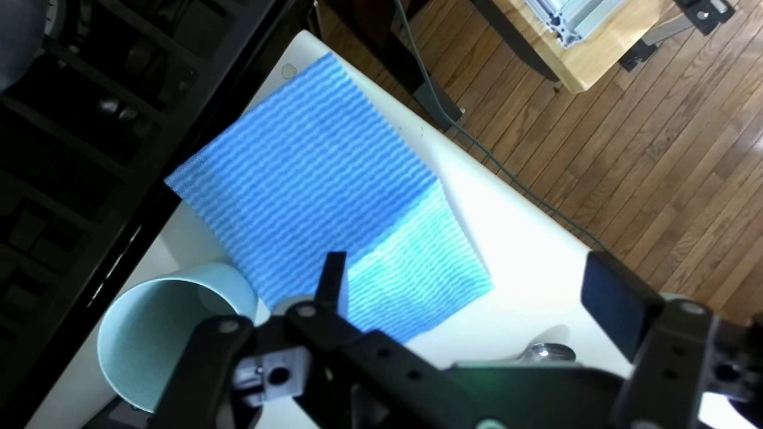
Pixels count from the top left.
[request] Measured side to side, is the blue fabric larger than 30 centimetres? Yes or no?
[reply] no
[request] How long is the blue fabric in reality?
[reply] 24 centimetres
